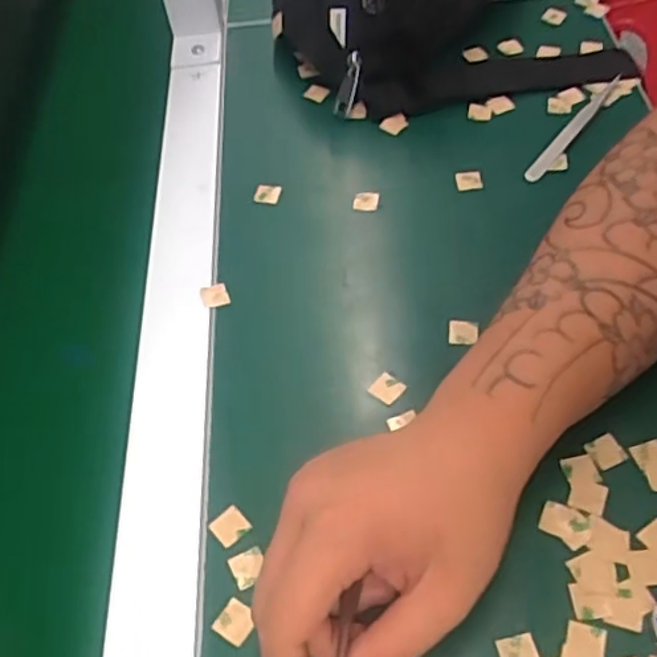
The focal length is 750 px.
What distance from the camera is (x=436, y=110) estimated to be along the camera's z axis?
20.82 inches

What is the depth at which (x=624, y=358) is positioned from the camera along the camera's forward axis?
0.343m

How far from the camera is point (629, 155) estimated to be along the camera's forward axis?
0.384m

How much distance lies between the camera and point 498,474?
302 millimetres

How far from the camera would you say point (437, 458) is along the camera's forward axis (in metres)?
0.303

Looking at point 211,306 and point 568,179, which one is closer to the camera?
point 211,306

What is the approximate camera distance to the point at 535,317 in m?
0.346

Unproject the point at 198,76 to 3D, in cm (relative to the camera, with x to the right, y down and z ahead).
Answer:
(-10.0, -19.5, 57.3)

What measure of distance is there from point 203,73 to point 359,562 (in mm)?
427

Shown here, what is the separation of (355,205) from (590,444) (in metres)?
0.209

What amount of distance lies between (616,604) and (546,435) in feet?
0.258

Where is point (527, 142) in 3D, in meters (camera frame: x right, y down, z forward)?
(0.136, -0.127, 0.504)

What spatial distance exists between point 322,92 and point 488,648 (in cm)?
39.5

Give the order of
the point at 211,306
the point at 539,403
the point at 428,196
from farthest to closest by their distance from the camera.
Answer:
the point at 428,196 → the point at 211,306 → the point at 539,403

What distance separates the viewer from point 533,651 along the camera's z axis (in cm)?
31.2

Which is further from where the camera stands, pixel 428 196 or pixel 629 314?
pixel 428 196

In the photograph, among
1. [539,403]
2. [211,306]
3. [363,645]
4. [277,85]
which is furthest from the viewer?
[277,85]

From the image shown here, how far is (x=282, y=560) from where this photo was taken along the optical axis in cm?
28.5

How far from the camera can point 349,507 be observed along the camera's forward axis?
0.280 metres

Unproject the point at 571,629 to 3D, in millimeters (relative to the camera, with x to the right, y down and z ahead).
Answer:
(102, 127, 317)

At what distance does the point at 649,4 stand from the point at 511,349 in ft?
3.896

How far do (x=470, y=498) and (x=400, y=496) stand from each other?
29mm
